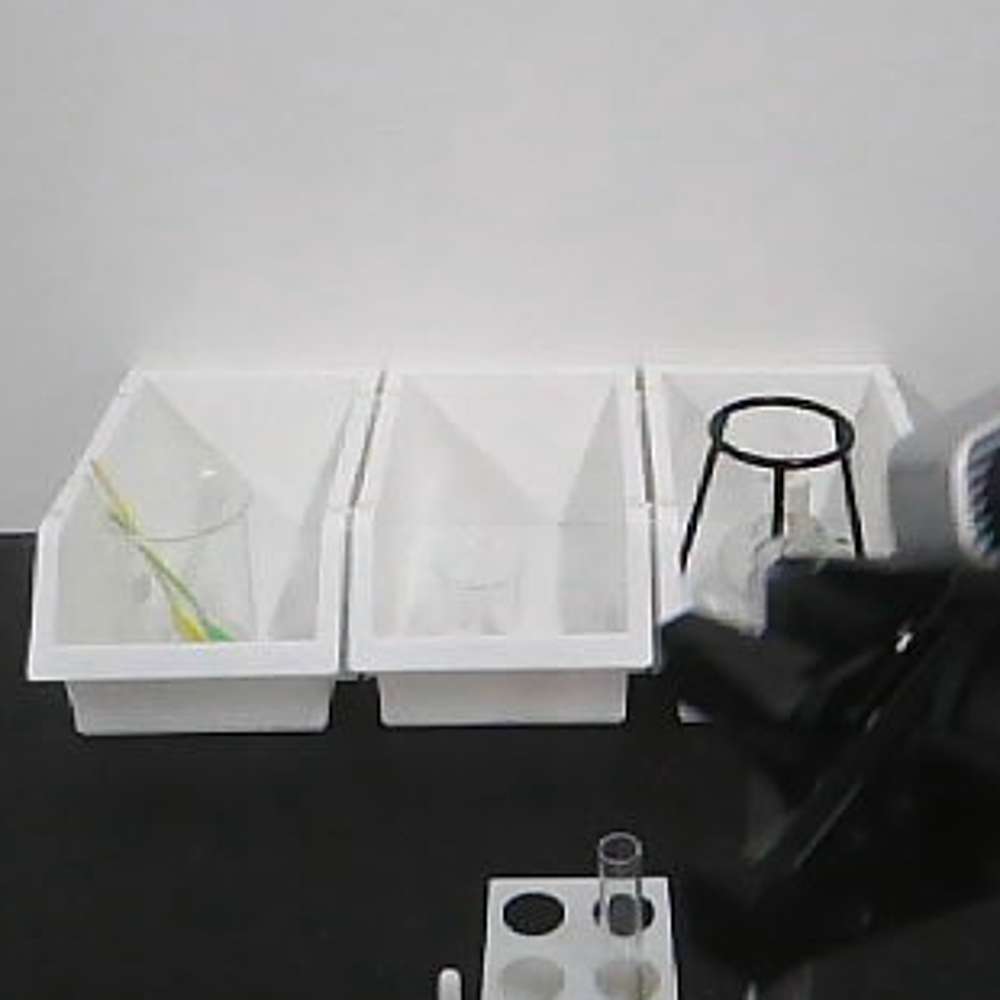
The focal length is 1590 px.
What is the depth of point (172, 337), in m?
0.968
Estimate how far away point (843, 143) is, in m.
0.934
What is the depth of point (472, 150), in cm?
93.1
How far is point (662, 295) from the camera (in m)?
0.973
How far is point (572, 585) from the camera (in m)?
0.964
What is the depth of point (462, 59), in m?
0.910
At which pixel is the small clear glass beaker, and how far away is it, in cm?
(479, 608), 92.6 cm
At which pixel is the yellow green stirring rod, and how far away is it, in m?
(198, 624), 0.899 m
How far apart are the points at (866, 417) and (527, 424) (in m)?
0.210
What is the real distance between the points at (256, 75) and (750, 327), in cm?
33.0
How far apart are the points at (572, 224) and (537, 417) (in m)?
0.124
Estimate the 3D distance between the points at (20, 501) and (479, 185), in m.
0.367
